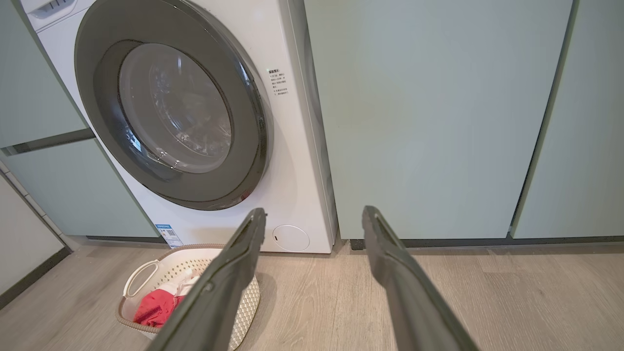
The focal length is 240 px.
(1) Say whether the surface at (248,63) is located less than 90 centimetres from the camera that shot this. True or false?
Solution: True.
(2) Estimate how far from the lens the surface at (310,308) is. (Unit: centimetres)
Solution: That's 60 centimetres.
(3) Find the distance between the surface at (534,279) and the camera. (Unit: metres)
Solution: Roughly 0.56 metres.
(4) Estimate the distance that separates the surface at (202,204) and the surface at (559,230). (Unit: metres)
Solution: 0.90 metres or so.
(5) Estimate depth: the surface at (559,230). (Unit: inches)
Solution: Around 21 inches.
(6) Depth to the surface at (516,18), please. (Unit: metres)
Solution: The surface at (516,18) sits about 0.36 metres away.
